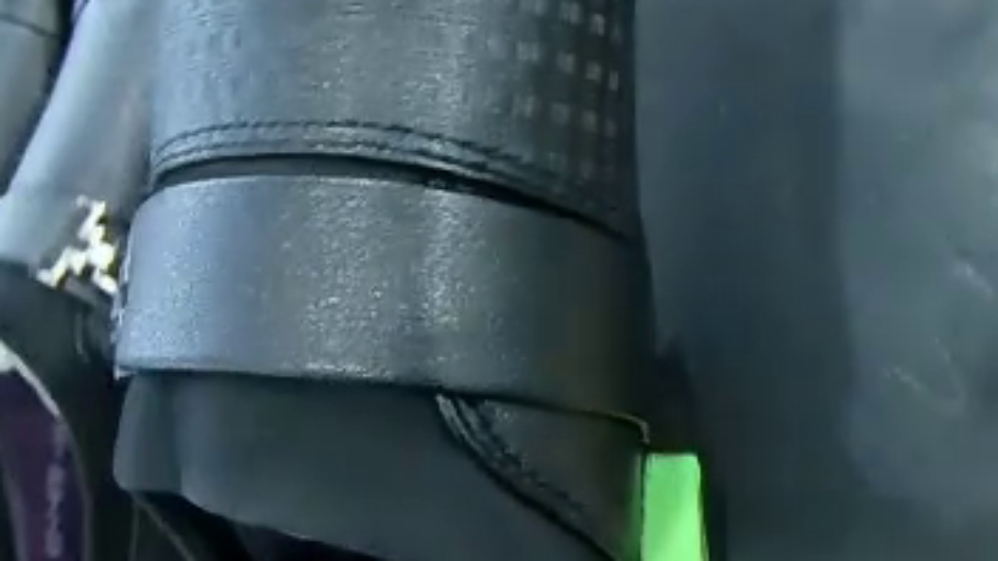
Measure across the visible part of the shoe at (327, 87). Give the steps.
Physical span ≈ 5.8 cm
Endpoints: (154, 76), (632, 107)
Span in the image = sqrt((632 - 154)^2 + (107 - 76)^2) = 479 px
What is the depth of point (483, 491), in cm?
10.4
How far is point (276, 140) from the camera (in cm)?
10.5
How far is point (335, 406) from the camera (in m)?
0.101
